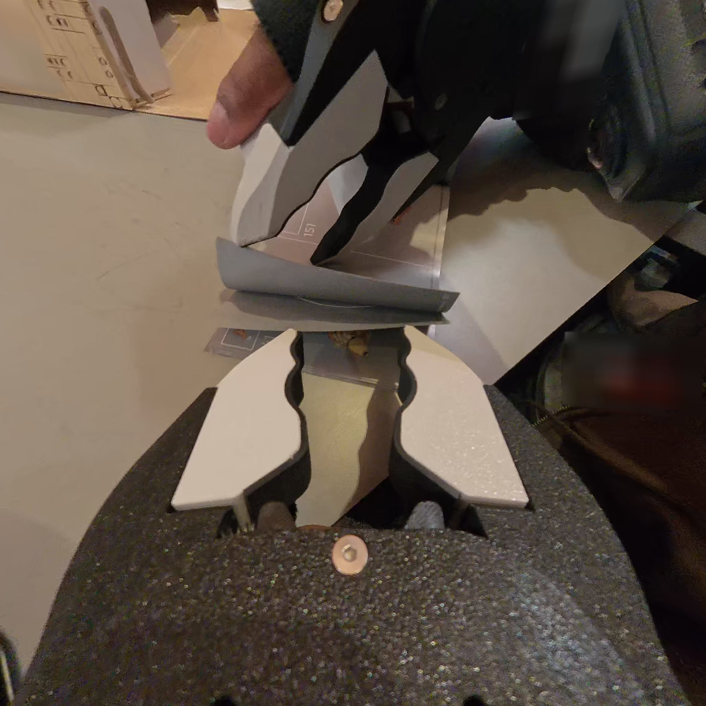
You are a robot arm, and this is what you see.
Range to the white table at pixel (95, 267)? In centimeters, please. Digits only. 18.8
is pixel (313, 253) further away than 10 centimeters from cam yep
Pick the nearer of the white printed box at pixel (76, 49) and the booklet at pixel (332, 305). booklet
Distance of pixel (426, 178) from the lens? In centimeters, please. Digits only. 16.9
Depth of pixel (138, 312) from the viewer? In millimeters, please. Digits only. 176
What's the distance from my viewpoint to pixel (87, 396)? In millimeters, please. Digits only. 151
